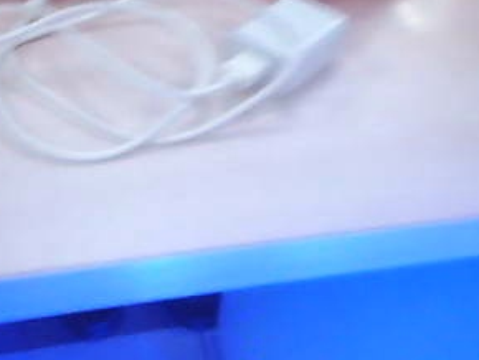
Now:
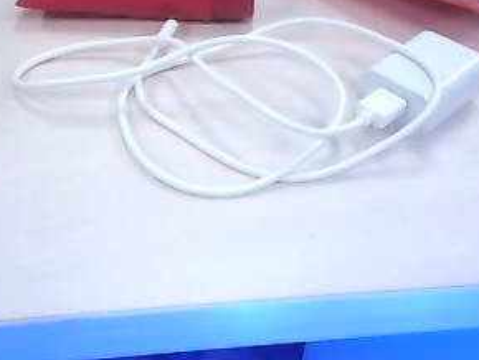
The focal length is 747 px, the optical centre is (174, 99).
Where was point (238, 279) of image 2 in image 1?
[104, 240]
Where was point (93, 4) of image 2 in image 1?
out of view
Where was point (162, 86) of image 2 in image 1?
[34, 55]
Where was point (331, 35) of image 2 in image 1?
[204, 0]
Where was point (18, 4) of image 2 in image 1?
out of view
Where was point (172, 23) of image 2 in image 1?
out of view
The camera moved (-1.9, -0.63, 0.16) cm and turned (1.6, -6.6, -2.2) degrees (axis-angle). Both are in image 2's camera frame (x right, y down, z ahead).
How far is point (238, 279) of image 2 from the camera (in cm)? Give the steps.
Match in image 1: (104, 240)
Lens distortion: small
Corrected for the turn = (104, 240) rotated by (-1.6, 6.6, 2.2) degrees = (184, 260)
Shift in x = 184 - 238 = -54 px
Pixels from centre = 184 - 174 = 10 px
Depth = (focal length * move right - pixels from centre * move ahead) / shift = (747 * (-1.9) - 10 * 0.16) / (-54) = (-1419.3 - 1.6) / (-54) = -1420.9 / (-54) = 26.3 cm
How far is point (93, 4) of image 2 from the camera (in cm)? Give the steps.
Match in image 1: out of view, so can't triangulate
Depth ~ 39.0 cm
